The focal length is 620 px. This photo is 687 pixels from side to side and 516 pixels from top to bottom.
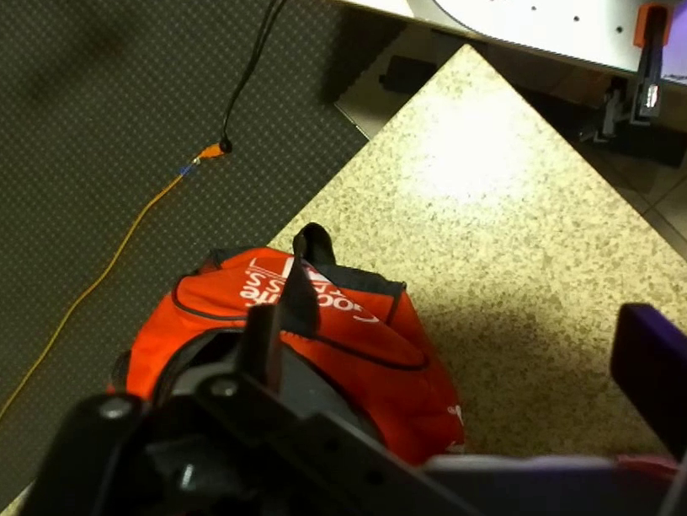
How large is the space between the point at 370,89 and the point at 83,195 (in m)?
0.844

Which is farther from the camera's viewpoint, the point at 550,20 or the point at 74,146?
the point at 74,146

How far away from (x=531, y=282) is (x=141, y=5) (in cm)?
141.4

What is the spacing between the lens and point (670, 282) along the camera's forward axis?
24.47 inches

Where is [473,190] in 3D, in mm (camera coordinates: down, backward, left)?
(-70, -650, -136)

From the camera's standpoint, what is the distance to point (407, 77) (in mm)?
1514

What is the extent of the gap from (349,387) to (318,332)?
4.9 cm

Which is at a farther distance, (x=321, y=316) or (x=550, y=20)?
(x=550, y=20)

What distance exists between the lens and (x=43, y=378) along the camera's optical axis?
70.50 inches

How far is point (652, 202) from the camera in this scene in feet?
4.670

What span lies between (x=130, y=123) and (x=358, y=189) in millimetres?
1200

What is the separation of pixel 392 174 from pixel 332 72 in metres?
0.992

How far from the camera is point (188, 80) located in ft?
5.372

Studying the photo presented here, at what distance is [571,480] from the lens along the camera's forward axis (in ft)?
0.308

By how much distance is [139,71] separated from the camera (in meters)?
1.655

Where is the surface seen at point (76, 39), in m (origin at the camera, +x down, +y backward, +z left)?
(-0.594, -1.674, 0.727)

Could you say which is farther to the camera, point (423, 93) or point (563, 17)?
point (423, 93)

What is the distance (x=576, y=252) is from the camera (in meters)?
0.636

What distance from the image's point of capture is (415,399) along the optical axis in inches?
20.65

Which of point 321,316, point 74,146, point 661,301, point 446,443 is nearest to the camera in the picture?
point 321,316

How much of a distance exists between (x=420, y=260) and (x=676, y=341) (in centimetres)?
52.8

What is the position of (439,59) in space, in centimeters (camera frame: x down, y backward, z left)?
(-48.4, -151.4, -23.5)

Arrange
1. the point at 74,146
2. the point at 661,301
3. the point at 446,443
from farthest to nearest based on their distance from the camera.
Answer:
the point at 74,146, the point at 661,301, the point at 446,443
